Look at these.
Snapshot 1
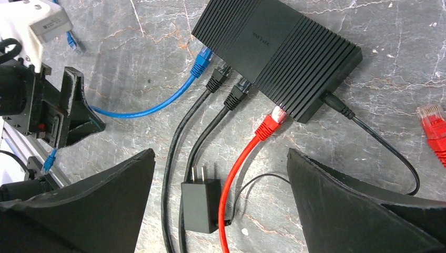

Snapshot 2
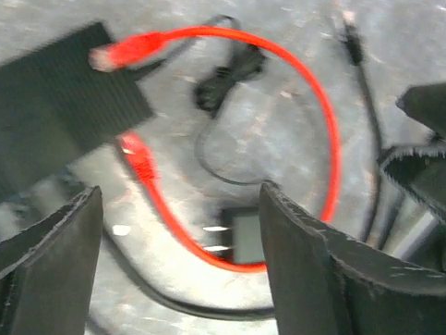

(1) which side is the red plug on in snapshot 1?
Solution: right
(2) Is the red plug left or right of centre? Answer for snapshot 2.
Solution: left
